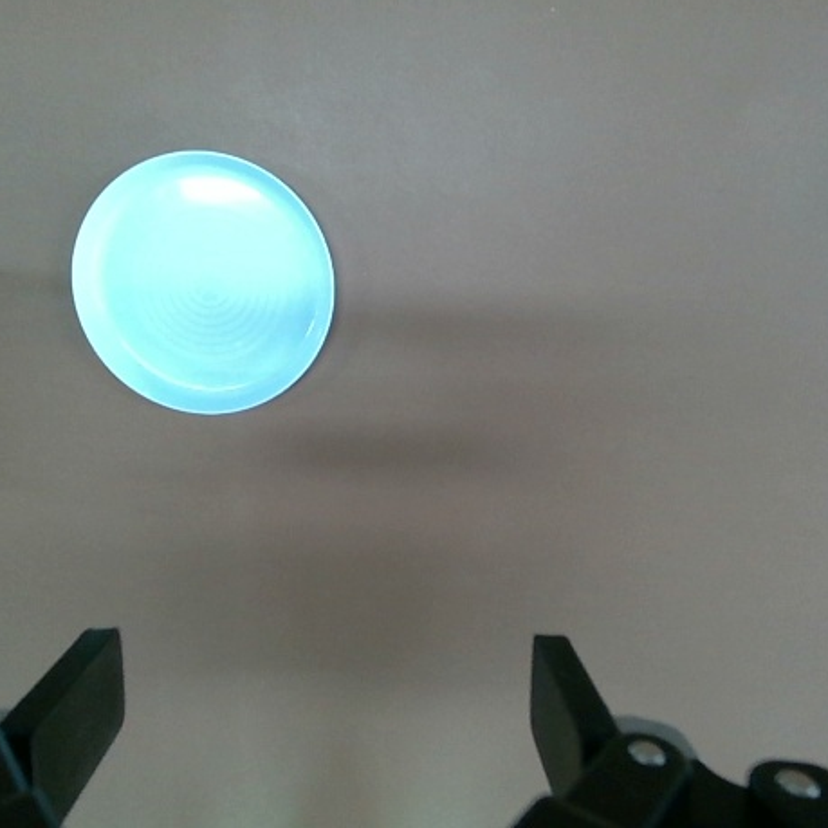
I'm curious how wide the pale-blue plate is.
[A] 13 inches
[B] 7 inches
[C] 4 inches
[B] 7 inches
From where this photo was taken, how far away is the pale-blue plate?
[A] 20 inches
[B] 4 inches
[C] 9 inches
[A] 20 inches
